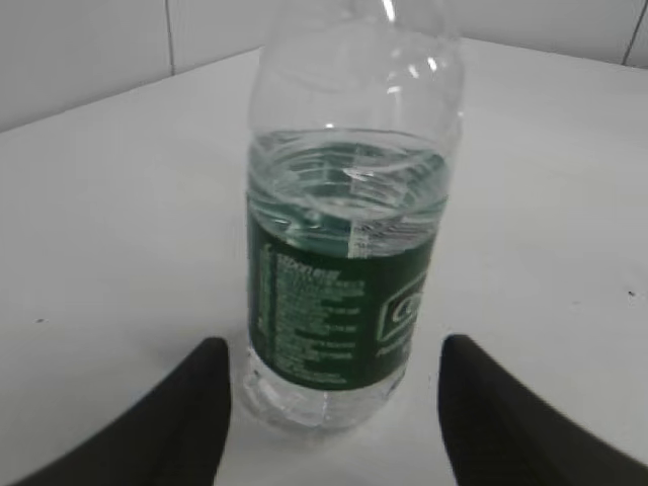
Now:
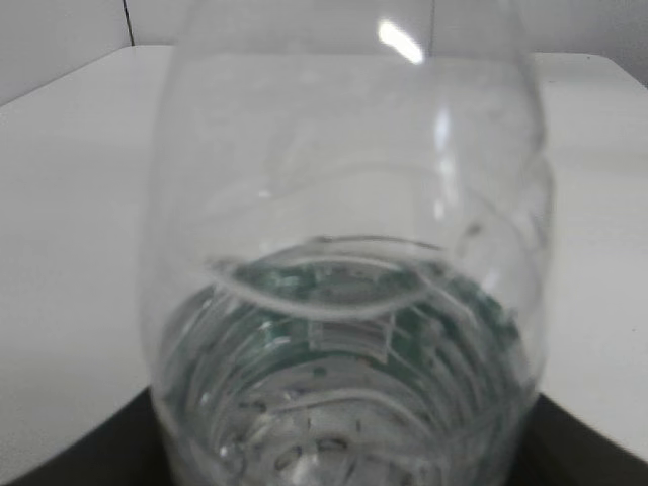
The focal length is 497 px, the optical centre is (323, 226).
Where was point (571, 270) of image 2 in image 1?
out of view
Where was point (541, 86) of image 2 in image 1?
out of view
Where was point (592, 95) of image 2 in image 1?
out of view
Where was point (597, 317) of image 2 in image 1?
out of view
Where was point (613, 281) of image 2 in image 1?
out of view
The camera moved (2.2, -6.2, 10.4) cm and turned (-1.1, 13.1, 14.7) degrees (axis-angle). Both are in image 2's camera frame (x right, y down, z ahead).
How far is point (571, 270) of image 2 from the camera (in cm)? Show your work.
Match in image 1: out of view, so can't triangulate
Depth by eye ≈ 24.7 cm
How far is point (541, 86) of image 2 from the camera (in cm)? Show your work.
Match in image 1: out of view, so can't triangulate
Depth by eye ≈ 47.2 cm
